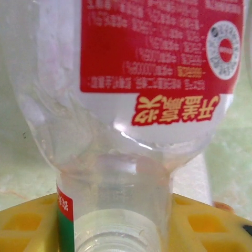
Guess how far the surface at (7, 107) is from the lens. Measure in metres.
0.126 metres

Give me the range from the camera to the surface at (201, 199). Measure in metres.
0.142 metres

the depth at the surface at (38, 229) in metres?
0.059 metres

